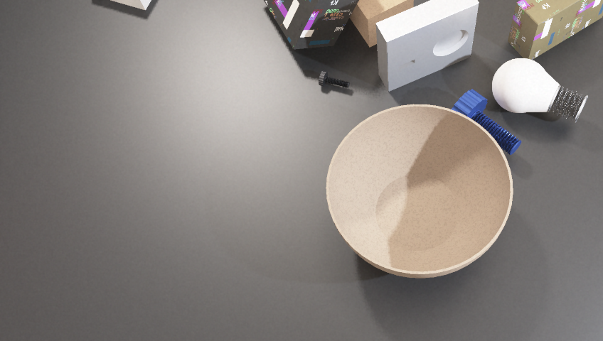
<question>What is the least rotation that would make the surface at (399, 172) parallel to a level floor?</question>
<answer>38 degrees.</answer>
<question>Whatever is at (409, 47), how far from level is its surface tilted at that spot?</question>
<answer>90 degrees.</answer>
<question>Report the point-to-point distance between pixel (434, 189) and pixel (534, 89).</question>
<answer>120 mm.</answer>
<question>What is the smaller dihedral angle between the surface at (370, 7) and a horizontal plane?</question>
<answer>0 degrees.</answer>
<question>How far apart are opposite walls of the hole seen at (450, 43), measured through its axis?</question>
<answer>35 mm.</answer>
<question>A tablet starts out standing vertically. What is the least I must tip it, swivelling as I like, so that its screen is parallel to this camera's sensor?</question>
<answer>65 degrees.</answer>
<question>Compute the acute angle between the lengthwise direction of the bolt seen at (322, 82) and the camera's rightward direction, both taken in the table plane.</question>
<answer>21 degrees.</answer>
